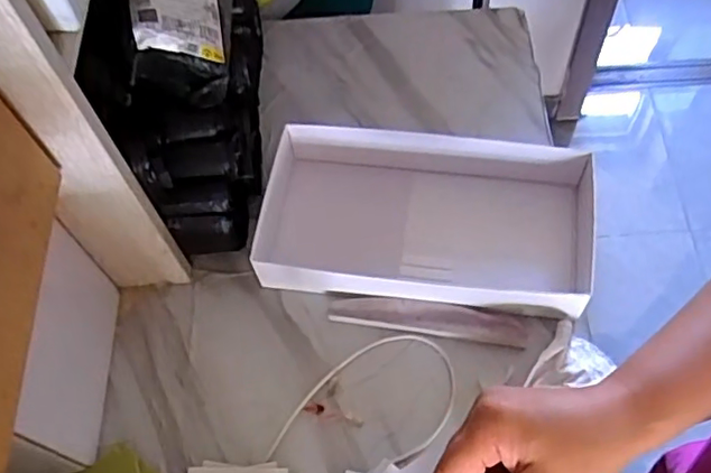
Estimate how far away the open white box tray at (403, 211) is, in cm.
59.6
